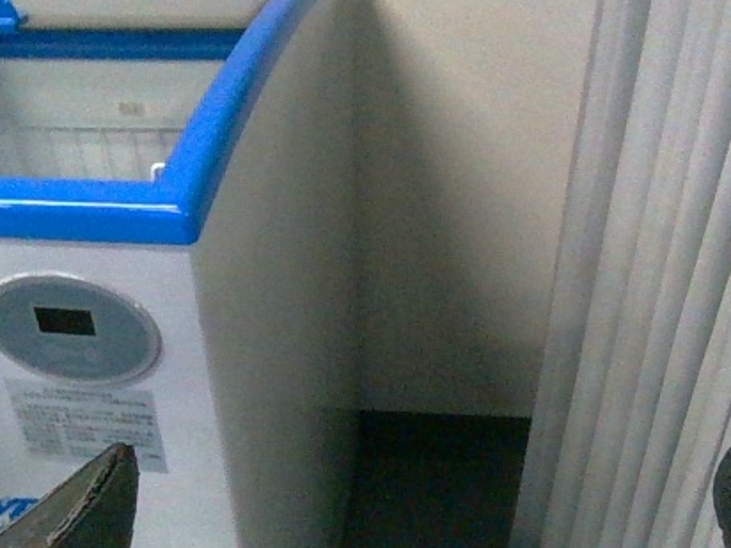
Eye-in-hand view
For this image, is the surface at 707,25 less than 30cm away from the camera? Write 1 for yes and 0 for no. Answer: 0
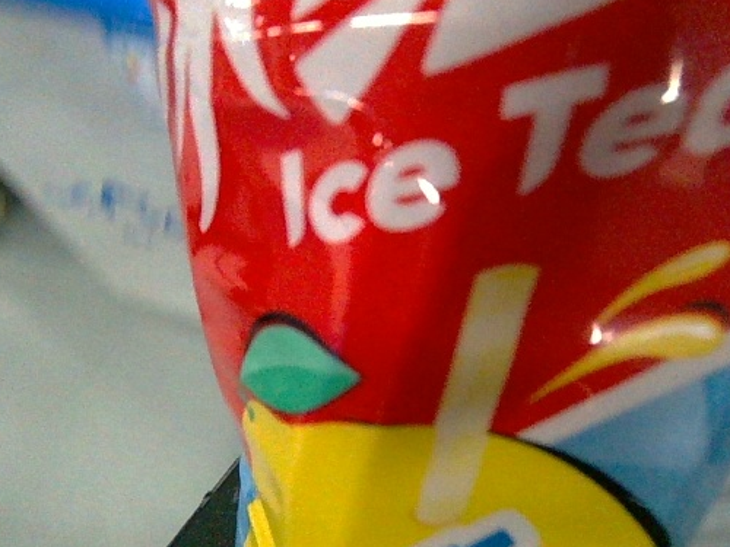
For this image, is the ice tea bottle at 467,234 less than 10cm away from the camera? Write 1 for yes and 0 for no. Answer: 1
